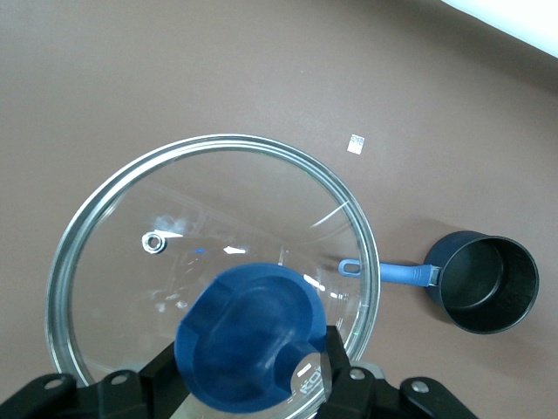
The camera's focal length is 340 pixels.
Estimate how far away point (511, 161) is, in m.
0.61
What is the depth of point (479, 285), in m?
0.64
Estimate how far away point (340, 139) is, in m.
0.60
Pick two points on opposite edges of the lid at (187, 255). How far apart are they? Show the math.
Real span ≈ 17.6 cm
Edge pixels: (52, 268), (372, 239)
Apparent span = √((372 - 52)² + (268 - 239)²) = 321 px
